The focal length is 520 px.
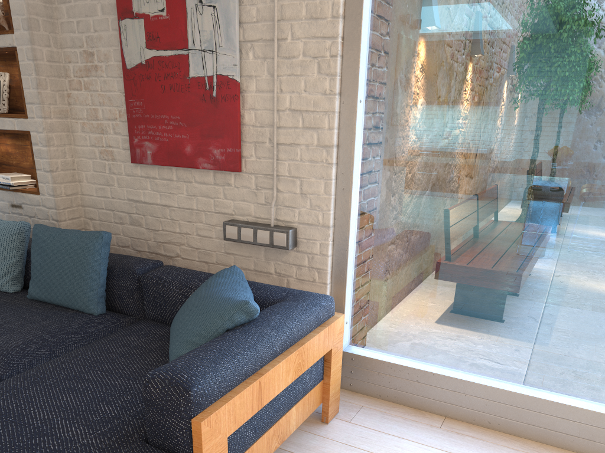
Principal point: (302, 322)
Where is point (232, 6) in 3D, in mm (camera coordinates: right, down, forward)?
(-320, -1446, 2356)

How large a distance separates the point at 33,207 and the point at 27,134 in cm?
49

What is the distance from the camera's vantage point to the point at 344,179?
2440 mm

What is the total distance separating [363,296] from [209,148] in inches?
43.4

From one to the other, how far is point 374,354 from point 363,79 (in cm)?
133

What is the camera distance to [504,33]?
2.01m

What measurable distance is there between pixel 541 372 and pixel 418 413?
0.61 metres

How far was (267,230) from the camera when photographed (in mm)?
2596

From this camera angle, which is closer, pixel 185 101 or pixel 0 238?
pixel 185 101

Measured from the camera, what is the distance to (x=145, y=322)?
2587mm

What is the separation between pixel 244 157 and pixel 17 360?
55.9 inches

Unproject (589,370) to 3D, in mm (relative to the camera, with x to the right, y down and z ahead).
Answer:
(1257, 212, 2257)

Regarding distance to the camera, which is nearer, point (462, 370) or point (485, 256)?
point (485, 256)

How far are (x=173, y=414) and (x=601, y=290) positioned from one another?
5.83ft

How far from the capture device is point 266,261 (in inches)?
108

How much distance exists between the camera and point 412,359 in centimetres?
264

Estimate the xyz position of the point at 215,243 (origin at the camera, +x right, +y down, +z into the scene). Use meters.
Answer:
(-0.49, -0.44, 2.88)

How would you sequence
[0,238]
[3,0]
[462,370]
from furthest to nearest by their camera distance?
[3,0] → [0,238] → [462,370]

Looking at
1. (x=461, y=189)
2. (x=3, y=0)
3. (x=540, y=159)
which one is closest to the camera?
(x=540, y=159)

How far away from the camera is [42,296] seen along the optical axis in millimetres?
2706

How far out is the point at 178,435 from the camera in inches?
62.1

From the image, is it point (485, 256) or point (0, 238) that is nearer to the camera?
point (485, 256)

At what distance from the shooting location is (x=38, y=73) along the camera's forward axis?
2873 mm
